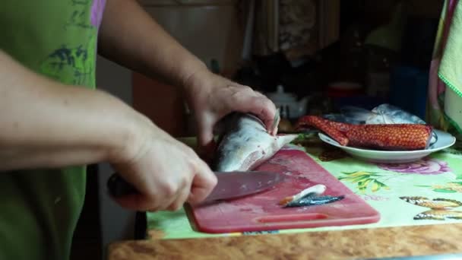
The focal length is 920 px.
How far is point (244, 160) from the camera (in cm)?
158.6
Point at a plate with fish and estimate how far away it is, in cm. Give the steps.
Position in the image: (394, 155)
Edges: (321, 140), (454, 143)
Size in the image = √((454 - 321)² + (143 - 140)²) = 133 px
Actual size ≈ 23.8 cm
Depth = focal length · actual size / size in the image = 920 · 23.8 / 133 = 164.6 cm
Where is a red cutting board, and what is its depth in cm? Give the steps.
Position in the image: (280, 216)
Edges: (188, 214), (360, 198)
Size in the image = √((360 - 188)² + (214 - 198)²) = 173 px
Actual size ≈ 26.7 cm
Depth = focal length · actual size / size in the image = 920 · 26.7 / 173 = 142.0 cm
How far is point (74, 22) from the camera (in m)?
1.446
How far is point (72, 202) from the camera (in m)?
1.529
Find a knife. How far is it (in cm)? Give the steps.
Position in the image: (219, 191)
Edges: (109, 188), (282, 180)
Size in the image = √((282 - 109)² + (188 - 180)²) = 173 px
Actual size ≈ 27.5 cm
Depth = focal length · actual size / size in the image = 920 · 27.5 / 173 = 146.2 cm
